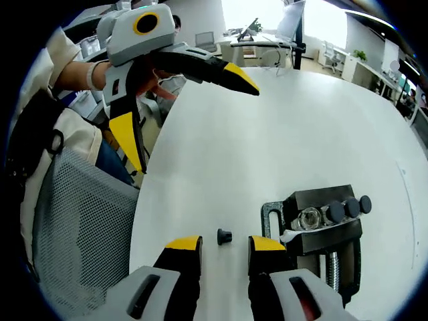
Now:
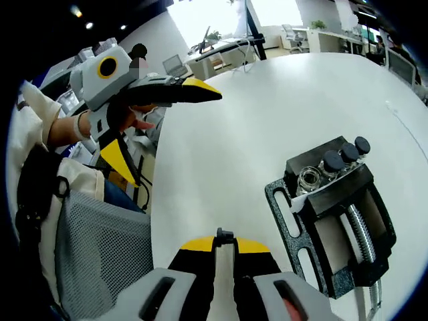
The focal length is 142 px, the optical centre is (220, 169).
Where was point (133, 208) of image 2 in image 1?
[124, 179]
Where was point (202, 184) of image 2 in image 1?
[202, 179]
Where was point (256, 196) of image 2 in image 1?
[252, 209]
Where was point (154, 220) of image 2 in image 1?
[141, 196]
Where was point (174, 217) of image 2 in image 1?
[164, 202]
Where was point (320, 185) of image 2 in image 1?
[316, 227]
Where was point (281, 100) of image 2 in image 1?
[304, 119]
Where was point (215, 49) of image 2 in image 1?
[254, 41]
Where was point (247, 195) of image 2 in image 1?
[243, 206]
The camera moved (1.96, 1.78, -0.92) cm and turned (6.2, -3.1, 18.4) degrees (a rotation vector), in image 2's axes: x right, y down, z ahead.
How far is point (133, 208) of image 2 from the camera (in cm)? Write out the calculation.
In image 1: (124, 179)
Lens distortion: too large to triangulate
Depth ≈ 26.1 cm
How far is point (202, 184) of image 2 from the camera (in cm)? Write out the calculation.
In image 1: (202, 179)
Lens distortion: small
Corrected for the turn = (202, 179) rotated by (-6.2, 3.1, -18.4) degrees = (216, 198)
Parallax in x = 216 - 202 = 14 px
Pixels from centre = 216 - 220 = -4 px
Depth = (focal length * move right - pixels from centre * move ahead) / parallax = (142 * 1.96 - (-4) * (-0.92)) / 14 = (278.32 - 3.68) / 14 = 274.64 / 14 = 19.6 cm
